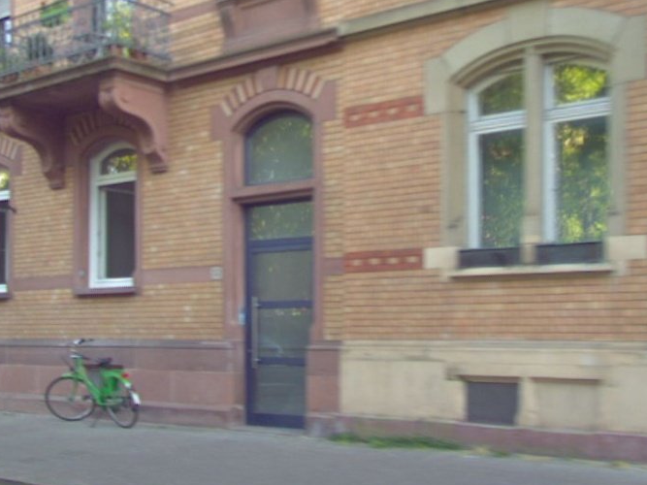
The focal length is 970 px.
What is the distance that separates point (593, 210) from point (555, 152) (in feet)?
2.49

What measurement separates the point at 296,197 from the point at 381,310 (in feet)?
6.21

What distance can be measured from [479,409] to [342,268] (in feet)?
7.39

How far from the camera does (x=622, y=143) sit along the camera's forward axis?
9.66 metres

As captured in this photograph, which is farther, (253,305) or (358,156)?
(253,305)

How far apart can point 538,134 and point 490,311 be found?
71.4 inches

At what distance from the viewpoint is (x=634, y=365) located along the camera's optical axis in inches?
366

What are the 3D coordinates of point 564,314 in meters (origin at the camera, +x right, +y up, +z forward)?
(2.35, -0.70, 9.82)

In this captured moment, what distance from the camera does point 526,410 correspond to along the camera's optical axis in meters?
9.93

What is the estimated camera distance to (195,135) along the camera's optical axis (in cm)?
1286

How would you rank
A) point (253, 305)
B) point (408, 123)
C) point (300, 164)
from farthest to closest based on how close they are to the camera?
point (300, 164)
point (253, 305)
point (408, 123)

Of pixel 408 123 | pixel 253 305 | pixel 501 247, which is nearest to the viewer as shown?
pixel 501 247

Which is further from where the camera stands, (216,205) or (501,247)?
(216,205)

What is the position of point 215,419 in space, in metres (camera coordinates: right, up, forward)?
(-1.38, -2.19, 12.18)

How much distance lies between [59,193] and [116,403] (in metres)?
3.62

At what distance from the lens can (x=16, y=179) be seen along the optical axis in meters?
15.1

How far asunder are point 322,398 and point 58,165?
576 centimetres

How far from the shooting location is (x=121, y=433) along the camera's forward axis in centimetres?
1216

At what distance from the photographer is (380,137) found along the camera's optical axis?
11.2 meters

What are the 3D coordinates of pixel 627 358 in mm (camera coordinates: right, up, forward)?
(2831, -1073, 9377)

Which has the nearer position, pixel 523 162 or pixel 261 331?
pixel 523 162

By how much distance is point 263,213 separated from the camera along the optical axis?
505 inches

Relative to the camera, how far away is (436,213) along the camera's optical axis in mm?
10701
